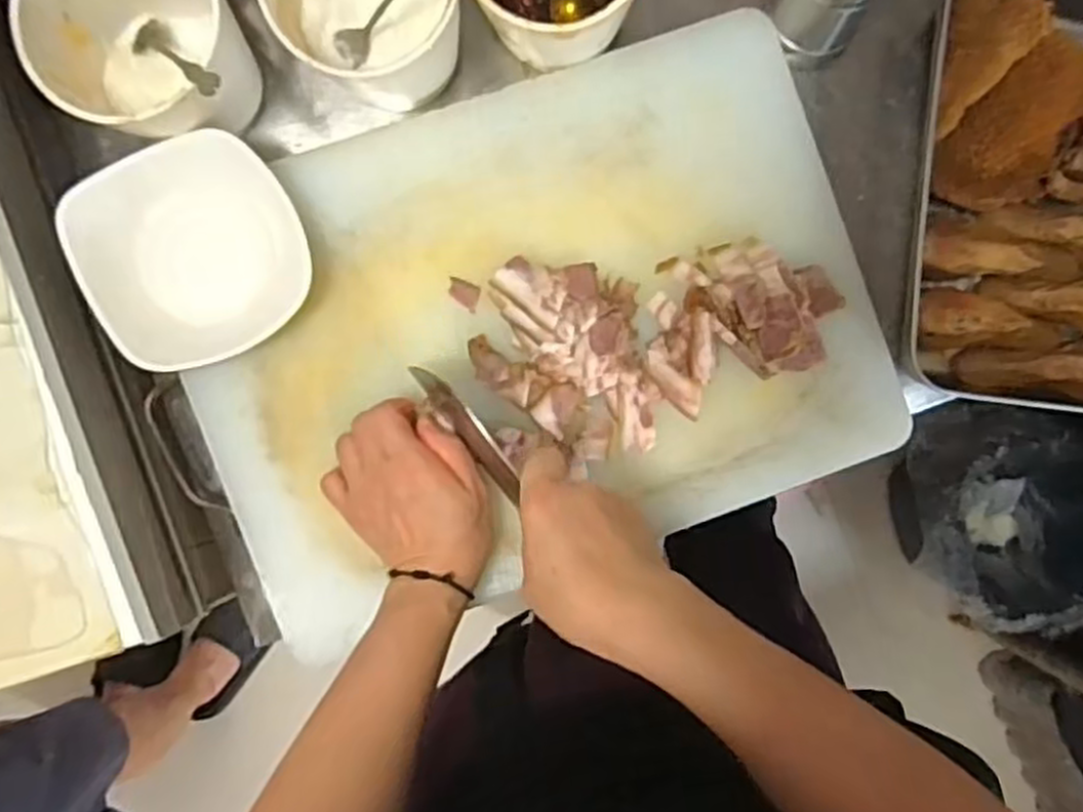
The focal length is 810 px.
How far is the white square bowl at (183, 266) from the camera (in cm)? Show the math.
Edge pixels: (87, 303), (291, 201)
Physical span ~ 13.9 cm
Span in pixels = sqrt((291 - 87)**2 + (303 - 201)**2) = 228 px
Depth = focal length * physical span / span in pixels = 810 * 13.9 / 228 = 49.4 cm
